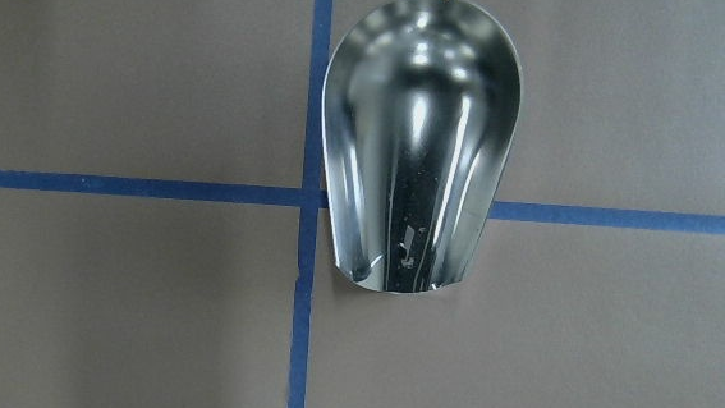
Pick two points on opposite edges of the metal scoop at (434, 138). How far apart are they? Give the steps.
Real size: about 9.3 cm
Edges: (324, 138), (512, 138)
Size in pixels = 512 - 324 = 188 px
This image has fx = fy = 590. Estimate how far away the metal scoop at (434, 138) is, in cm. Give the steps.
Distance from the camera = focal length * real size / size in pixels = 590 * 9.3 / 188 = 29.2 cm
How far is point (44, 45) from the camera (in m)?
0.325
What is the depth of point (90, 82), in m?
0.326
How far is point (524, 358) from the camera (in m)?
0.332
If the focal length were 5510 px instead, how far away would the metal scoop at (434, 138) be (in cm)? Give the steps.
Distance from the camera = focal length * real size / size in pixels = 5510 * 9.3 / 188 = 272.6 cm
